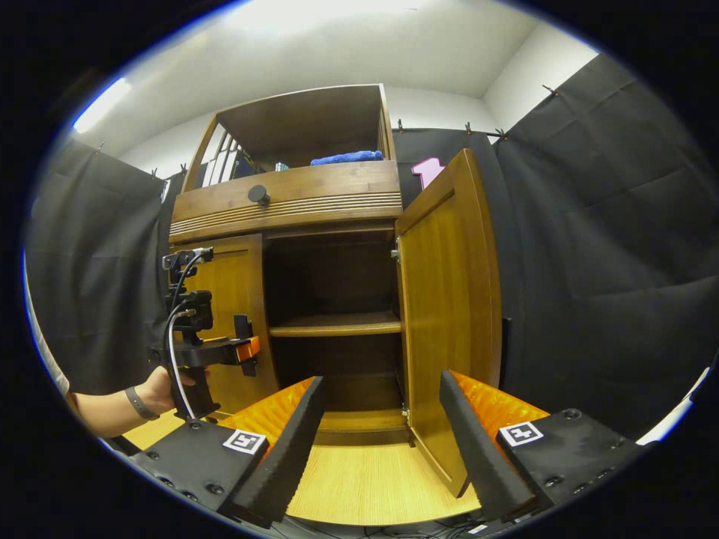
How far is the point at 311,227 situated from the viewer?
1.542 feet

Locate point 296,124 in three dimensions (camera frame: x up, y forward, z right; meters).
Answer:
(0.604, 0.706, -0.240)

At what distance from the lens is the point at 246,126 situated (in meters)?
0.65

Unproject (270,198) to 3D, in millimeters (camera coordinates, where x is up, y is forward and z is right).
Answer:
(170, 462, -190)

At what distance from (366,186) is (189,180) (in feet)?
1.66

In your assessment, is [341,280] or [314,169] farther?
[341,280]

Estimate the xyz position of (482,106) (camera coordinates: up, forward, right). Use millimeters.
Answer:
(1477, 1266, 932)

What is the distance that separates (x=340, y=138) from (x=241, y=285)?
0.76m

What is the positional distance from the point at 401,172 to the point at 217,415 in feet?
4.24

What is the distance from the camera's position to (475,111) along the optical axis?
1.22 metres

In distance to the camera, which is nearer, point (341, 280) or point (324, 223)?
point (324, 223)

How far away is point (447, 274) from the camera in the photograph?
25.1cm

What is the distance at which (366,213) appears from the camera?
455mm

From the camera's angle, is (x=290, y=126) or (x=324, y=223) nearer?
(x=324, y=223)

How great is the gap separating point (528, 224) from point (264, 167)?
1.24m

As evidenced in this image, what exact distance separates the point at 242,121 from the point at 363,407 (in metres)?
1.15

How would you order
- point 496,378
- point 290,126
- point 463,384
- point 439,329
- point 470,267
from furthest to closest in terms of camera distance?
point 290,126, point 439,329, point 470,267, point 496,378, point 463,384

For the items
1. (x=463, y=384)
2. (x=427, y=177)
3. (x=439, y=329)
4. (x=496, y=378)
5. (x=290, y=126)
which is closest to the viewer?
(x=463, y=384)

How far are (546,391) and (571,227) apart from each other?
0.83 meters

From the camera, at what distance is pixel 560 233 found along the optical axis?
2.442 ft

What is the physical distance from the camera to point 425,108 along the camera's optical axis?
1.24m

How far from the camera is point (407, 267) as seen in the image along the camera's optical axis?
418mm

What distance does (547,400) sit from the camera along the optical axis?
0.67 meters
